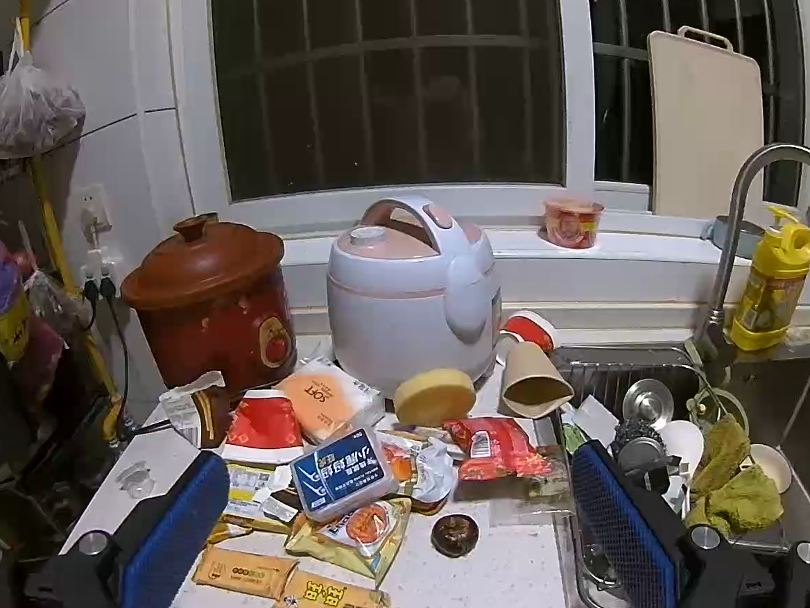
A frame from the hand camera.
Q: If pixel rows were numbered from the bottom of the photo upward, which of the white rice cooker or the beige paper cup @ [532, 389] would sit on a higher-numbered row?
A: the white rice cooker
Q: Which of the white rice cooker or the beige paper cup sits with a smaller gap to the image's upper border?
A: the white rice cooker
